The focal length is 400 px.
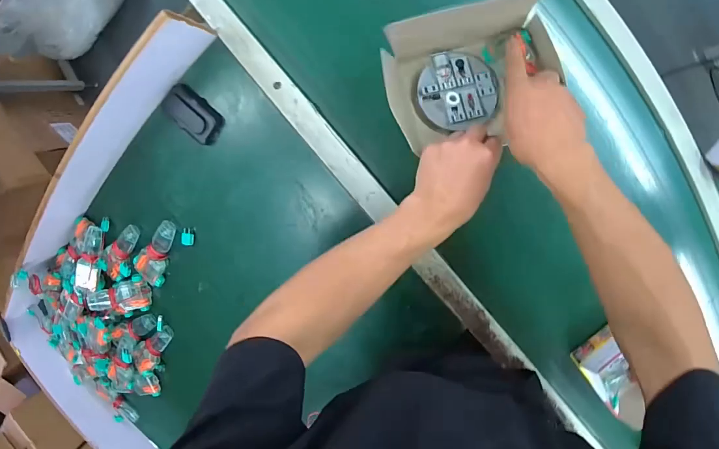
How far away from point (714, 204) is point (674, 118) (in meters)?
0.178

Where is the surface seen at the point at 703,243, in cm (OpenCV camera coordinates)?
(60.1, 4.0, 51.0)

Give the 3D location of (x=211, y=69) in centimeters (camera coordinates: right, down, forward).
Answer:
(-22.5, -22.7, 53.4)

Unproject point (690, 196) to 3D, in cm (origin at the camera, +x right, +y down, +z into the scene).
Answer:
(53.9, -4.2, 49.0)

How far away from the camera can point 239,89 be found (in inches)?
21.11

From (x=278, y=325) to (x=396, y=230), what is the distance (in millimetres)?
150

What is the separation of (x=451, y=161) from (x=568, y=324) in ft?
1.192

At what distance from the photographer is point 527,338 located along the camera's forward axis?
590 mm

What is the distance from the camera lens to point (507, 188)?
0.522m

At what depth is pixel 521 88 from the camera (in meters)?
0.374

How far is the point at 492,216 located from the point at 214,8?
0.520 metres

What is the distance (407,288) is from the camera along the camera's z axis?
1.958 feet

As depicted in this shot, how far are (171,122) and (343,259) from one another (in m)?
0.377

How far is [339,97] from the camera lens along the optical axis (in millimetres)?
526

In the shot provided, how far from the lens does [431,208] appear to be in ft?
1.339

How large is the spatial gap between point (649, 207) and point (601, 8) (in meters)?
0.330

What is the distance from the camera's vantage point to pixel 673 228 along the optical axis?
52.0cm

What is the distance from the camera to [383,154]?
540 mm
